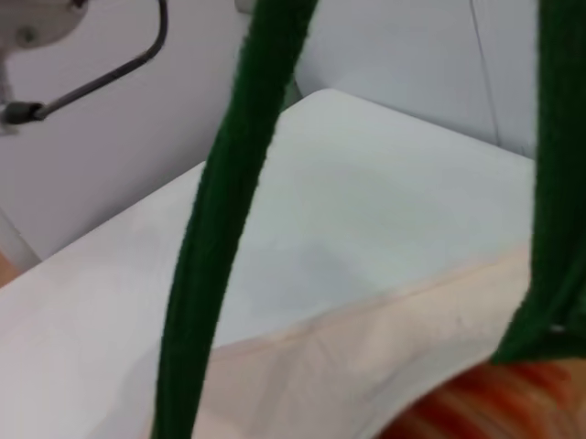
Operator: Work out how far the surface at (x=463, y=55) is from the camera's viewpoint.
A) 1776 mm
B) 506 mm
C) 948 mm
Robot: B) 506 mm
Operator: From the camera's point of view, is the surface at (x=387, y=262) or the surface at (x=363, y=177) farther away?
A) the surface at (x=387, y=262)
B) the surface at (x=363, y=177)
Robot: B) the surface at (x=363, y=177)
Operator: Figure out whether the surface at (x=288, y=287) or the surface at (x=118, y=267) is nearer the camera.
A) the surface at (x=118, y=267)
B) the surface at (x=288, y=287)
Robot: B) the surface at (x=288, y=287)
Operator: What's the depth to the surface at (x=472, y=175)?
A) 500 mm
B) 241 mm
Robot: A) 500 mm
